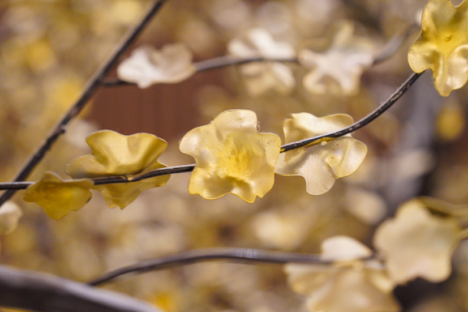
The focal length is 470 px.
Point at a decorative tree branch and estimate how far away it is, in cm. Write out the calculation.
Position in the image: (213, 256)
Endpoints: (89, 282), (330, 261)
Size in pixels = sqrt((330 - 89)^2 + (282 - 261)^2) = 242 px
Physical size: about 10.6 cm
Distance = focal length * physical size / size in pixels = 470 * 10.6 / 242 = 20.6 cm
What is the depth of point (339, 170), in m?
0.139
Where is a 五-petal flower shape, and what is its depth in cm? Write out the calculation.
Position in the image: (344, 283)
Endpoints: (287, 264), (399, 305)
Size in pixels = sqrt((399 - 287)^2 + (305 - 264)^2) = 119 px
Physical size: about 5.2 cm
Distance = focal length * physical size / size in pixels = 470 * 5.2 / 119 = 20.5 cm
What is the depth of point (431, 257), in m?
0.186
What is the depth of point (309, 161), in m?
0.141
